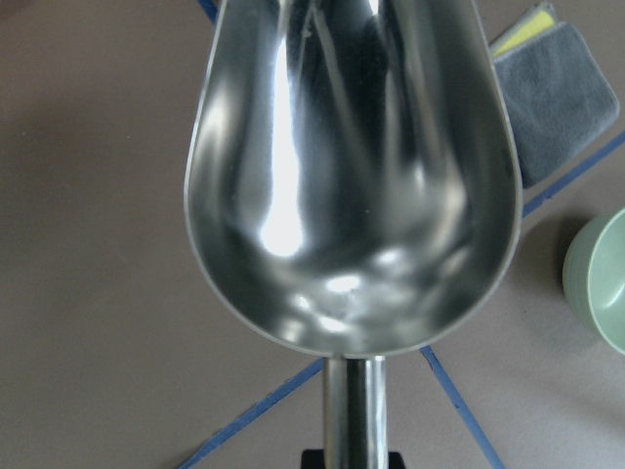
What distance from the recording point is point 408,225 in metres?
0.155

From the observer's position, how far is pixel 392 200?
0.158m

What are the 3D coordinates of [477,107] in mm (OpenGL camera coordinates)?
(57, 44, -159)

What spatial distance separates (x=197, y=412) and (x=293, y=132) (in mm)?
271

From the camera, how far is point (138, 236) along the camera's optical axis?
0.335 m

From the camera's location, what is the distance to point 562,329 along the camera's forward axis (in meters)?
0.432

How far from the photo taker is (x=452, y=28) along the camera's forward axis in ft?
0.532

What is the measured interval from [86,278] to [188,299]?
0.074m

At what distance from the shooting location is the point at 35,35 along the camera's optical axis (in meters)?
0.312

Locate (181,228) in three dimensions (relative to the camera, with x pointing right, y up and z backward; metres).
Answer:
(-0.100, 0.004, -0.342)

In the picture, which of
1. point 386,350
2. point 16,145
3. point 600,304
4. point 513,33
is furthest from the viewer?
point 600,304

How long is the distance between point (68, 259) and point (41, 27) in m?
0.163

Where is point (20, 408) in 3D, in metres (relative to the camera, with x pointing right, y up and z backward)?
(-0.209, -0.125, -0.320)

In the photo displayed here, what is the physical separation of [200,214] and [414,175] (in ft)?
0.246

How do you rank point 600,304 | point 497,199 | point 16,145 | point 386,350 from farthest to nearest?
point 600,304 → point 16,145 → point 497,199 → point 386,350

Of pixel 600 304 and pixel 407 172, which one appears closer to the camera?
pixel 407 172

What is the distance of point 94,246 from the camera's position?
32.8cm

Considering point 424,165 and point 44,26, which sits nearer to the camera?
point 424,165

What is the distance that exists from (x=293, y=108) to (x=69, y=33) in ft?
0.803

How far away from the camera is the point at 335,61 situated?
0.166m

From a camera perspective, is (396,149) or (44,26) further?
(44,26)

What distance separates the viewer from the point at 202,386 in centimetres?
35.2

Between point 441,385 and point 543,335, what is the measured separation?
0.113 metres
